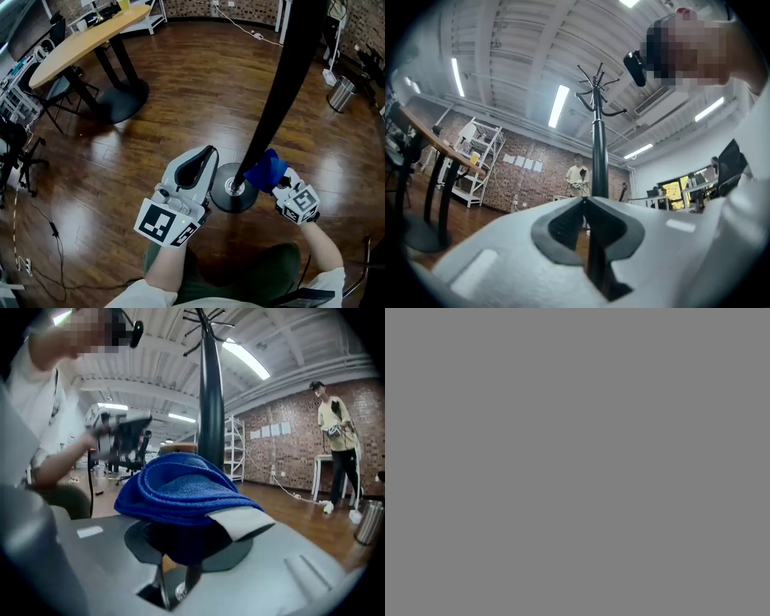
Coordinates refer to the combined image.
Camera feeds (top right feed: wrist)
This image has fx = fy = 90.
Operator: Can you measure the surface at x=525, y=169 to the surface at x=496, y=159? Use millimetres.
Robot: Estimated: 839 mm.
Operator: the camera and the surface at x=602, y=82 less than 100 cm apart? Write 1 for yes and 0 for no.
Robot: 0
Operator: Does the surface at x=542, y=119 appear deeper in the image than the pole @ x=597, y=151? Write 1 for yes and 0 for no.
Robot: 1
